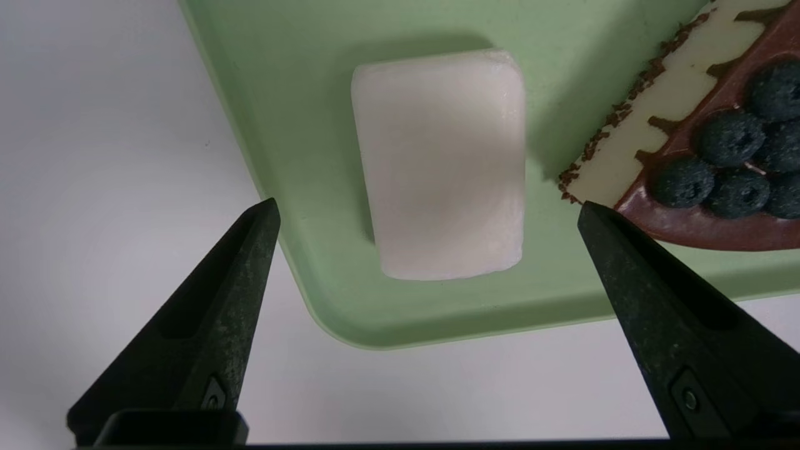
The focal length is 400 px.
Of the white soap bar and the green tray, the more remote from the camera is the green tray.
